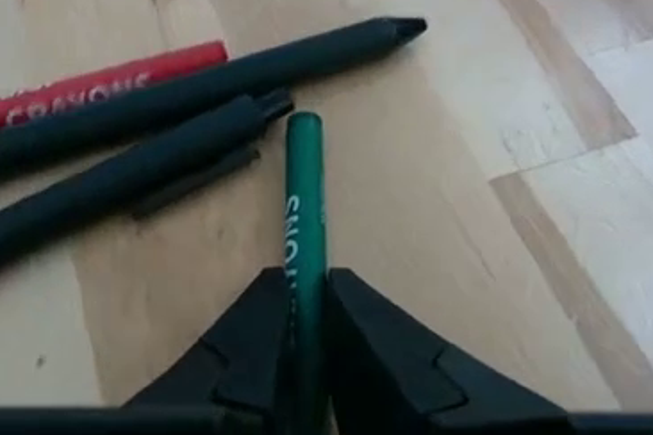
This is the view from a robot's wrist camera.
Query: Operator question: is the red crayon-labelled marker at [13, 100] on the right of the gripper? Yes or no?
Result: no
